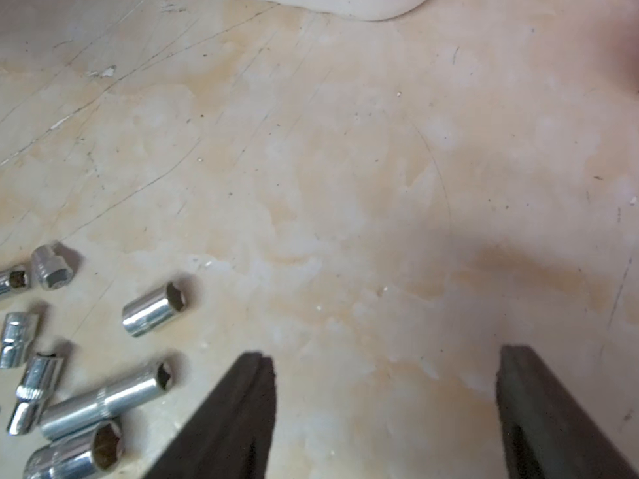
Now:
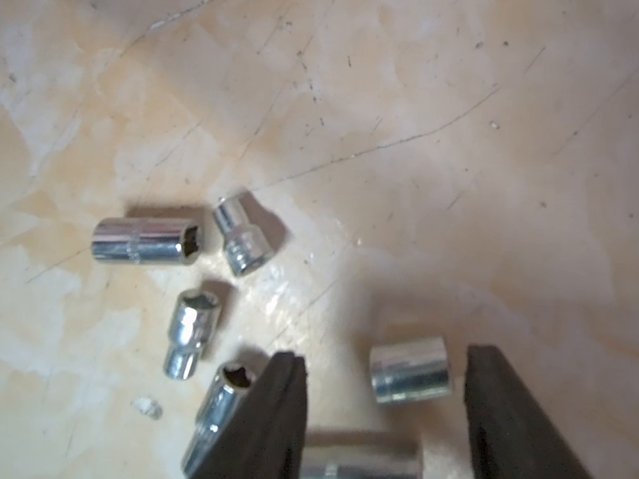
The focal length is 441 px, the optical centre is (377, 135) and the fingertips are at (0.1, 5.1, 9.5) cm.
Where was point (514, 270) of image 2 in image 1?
[218, 236]
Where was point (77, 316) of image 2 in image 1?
out of view
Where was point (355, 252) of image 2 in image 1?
[125, 257]
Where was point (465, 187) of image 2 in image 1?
[187, 198]
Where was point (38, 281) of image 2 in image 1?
out of view
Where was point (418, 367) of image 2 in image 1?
[158, 303]
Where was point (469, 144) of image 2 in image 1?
[187, 174]
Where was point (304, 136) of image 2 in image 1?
[92, 198]
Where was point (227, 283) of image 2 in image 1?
[45, 304]
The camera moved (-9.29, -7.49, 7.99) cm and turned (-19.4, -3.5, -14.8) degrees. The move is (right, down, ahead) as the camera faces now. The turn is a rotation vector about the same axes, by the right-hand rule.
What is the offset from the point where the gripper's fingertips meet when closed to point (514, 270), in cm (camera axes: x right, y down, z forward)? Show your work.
In image 1: (218, 236)
Lens distortion: small
Without the rotation = (218, 236) rotated by (19.4, 3.5, 14.8) degrees = (248, 46)
Parallax in x = 248 − 514 = -266 px
Pixels from centre = 248 − 377 = -129 px
Depth = (focal length × move right − pixels from centre × move ahead) / parallax = (441 × (-9.29) − (-129) × 7.99) / (-266) = (-4096.89 − (-1030.71)) / (-266) = -3066.18 / (-266) = 11.5 cm
Right of the camera ≈ 3.6 cm
Down from the camera ≈ 3.3 cm
From the fingertips = (right, down, depth) − fingertips = (3.6, 3.3, 11.5) − (0.1, 5.1, 9.5) = (3.5, -1.8, 2.0) cm
Between the fingers? no
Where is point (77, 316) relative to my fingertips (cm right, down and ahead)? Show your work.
In image 1: out of view, so can't triangulate
Depth by eye ≈ 12.8 cm
Right of the camera ≈ -8.8 cm
Down from the camera ≈ 4.9 cm
From the fingertips = (right, down, depth) − fingertips = (-8.8, 4.9, 12.8) − (0.1, 5.1, 9.5) = (-8.9, -0.2, 3.3) cm
Between the fingers? no
